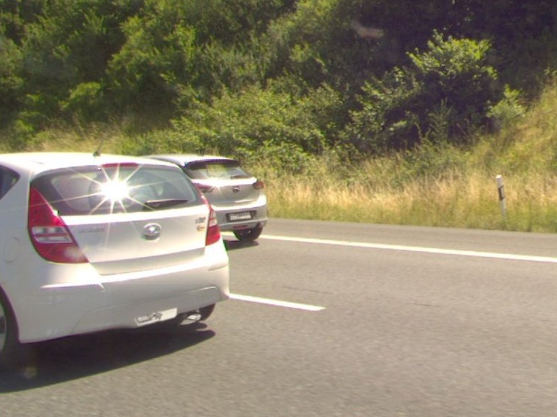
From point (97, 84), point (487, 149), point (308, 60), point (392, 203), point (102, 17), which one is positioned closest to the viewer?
point (392, 203)

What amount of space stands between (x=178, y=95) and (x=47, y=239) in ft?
94.5

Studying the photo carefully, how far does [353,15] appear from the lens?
28348 mm

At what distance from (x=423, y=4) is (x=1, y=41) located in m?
25.7

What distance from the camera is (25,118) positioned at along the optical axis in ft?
131

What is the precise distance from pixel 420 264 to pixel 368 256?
107cm

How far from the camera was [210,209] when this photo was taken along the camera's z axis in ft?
19.7

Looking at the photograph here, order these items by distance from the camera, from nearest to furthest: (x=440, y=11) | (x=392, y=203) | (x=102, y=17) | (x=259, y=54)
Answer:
(x=392, y=203) < (x=440, y=11) < (x=259, y=54) < (x=102, y=17)

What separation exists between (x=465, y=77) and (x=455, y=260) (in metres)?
12.5

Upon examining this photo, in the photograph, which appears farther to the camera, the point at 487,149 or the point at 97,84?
the point at 97,84

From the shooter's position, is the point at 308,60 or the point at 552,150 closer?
the point at 552,150

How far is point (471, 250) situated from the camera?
10.5 meters

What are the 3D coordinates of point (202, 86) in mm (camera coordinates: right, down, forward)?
(-3121, -5055, 31628)

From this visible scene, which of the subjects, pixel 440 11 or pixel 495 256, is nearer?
pixel 495 256

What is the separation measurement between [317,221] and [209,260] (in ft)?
32.9

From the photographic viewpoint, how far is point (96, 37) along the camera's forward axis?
39362 millimetres

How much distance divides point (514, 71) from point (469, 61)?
116 inches

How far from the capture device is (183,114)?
32.1 metres

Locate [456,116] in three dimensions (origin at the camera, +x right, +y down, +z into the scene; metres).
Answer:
(5.57, -2.77, 21.80)

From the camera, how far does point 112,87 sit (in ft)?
118

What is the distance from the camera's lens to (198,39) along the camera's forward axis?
33471 mm

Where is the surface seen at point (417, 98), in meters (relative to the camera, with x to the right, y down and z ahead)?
(4.28, -3.29, 21.71)

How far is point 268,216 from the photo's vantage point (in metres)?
11.8
